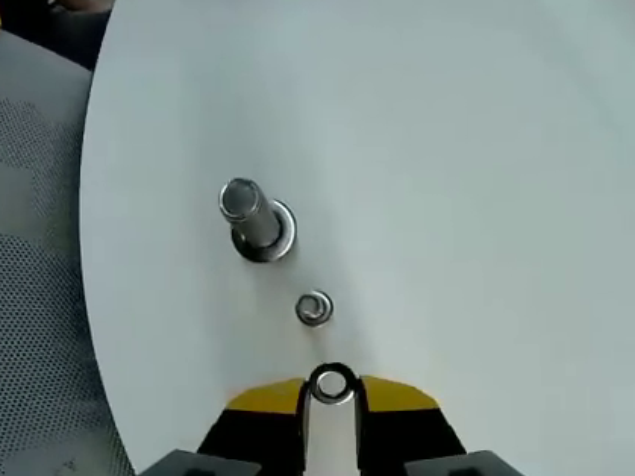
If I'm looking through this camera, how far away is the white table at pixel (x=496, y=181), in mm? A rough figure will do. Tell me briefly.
199 mm, roughly.

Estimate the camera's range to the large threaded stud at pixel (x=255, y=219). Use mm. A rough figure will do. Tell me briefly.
Maybe 133 mm.

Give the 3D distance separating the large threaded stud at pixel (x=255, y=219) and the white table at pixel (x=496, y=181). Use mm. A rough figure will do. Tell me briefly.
About 169 mm.

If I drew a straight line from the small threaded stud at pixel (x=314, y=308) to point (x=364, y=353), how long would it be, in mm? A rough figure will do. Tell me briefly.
40 mm

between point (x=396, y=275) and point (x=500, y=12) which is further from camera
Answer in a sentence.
Point (x=500, y=12) is further.

